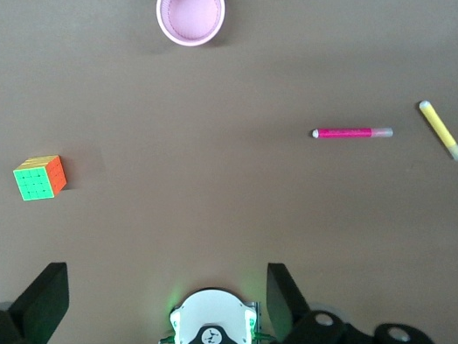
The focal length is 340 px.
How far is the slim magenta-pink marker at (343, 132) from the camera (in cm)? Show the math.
Real size ≈ 14.0 cm
Endpoints: (312, 133), (392, 132)
Apparent size = sqrt((392 - 312)^2 + (133 - 132)^2) = 80 px
Distance from the camera = focal length * real size / apparent size = 340 * 14.0 / 80 = 59.5 cm
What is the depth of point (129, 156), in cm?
62.8
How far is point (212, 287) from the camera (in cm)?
72.8
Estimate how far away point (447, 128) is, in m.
0.578
